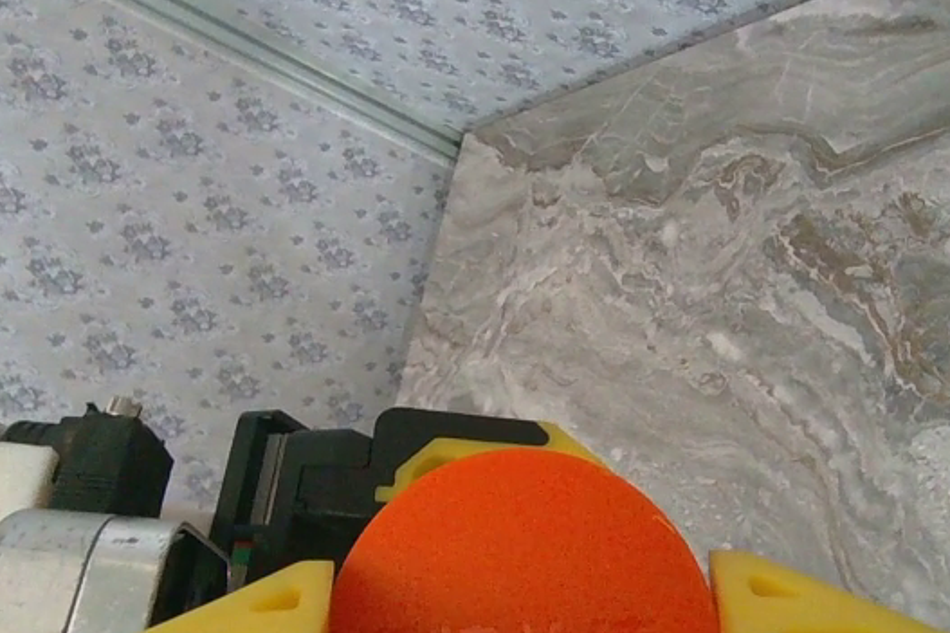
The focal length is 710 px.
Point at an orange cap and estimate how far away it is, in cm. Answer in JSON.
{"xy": [527, 612], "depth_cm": 7.6}
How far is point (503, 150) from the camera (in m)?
0.78
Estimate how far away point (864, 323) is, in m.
0.40
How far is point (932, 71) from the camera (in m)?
0.41
